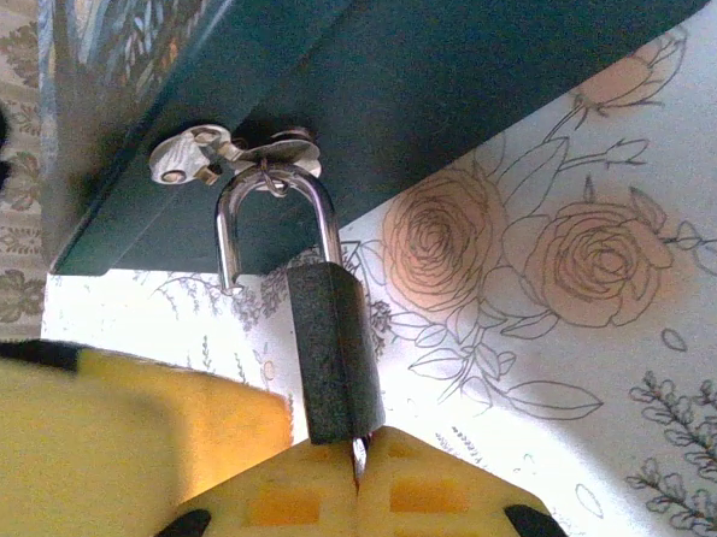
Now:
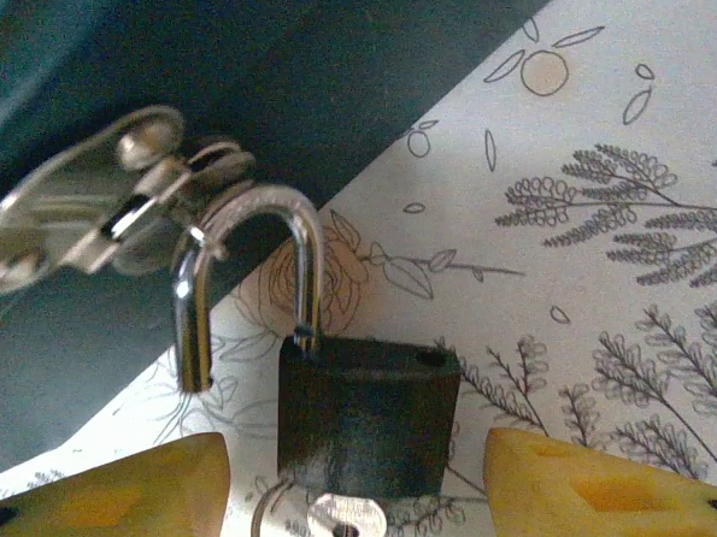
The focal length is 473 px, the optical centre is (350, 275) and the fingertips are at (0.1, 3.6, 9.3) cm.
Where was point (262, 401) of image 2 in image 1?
[539, 380]
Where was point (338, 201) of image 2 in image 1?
[640, 178]
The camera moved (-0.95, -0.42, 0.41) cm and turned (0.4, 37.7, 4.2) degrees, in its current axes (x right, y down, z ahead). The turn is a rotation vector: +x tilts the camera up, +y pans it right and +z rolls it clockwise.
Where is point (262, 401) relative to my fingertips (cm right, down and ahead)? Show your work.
Same point in image 1: (539, 380)
Lens distortion: small
With the camera's turn undone = (539, 380) rotated by (-0.4, -37.7, -4.2) degrees = (223, 377)
Parallax in x = 223 − 262 = -39 px
Pixels from centre = 223 − 350 = -127 px
Depth = (focal length × move right − pixels from centre × move ahead) ÷ parallax = (473 × (-0.95) − (-127) × 0.41) ÷ (-39) = (-449.35 − (-52.07)) ÷ (-39) = -397.28 ÷ (-39) = 10.2 cm
Right of the camera = (x − centre x) × depth ÷ focal length = (262 − 350) × 10.2 ÷ 473 = -1.9 cm
Down from the camera = (y − centre y) × depth ÷ focal length = (401 − 275) × 10.2 ÷ 473 = 2.7 cm
From the fingertips = (right, down, depth) − fingertips = (-1.9, 2.7, 10.2) − (0.1, 3.6, 9.3) = (-2.0, -0.9, 0.9) cm
Between the fingers? maybe
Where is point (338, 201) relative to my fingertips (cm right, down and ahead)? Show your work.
Same point in image 1: (640, 178)
Lens distortion: too large to triangulate
Depth ≈ 10.2 cm
Right of the camera = (x − centre x) × depth ÷ focal length = (338 − 350) × 10.2 ÷ 473 = -0.3 cm
Down from the camera = (y − centre y) × depth ÷ focal length = (201 − 275) × 10.2 ÷ 473 = -1.6 cm
From the fingertips = (right, down, depth) − fingertips = (-0.3, -1.6, 10.2) − (0.1, 3.6, 9.3) = (-0.4, -5.2, 0.9) cm
Between the fingers? no
